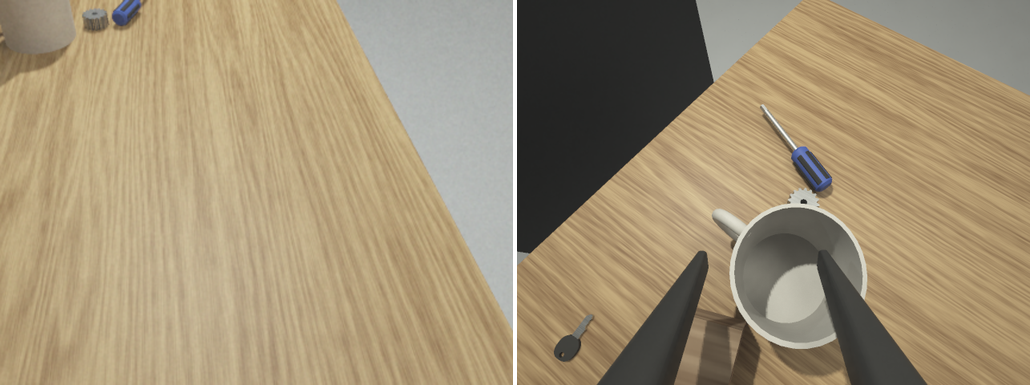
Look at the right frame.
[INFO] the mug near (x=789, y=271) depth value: 0.239 meters.
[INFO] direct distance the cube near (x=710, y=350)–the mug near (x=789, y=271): 0.097 meters.
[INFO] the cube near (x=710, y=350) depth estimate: 0.169 meters.
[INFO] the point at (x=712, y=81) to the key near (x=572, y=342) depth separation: 0.611 meters.
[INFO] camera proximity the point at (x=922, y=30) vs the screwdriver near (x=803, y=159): The screwdriver near (x=803, y=159).
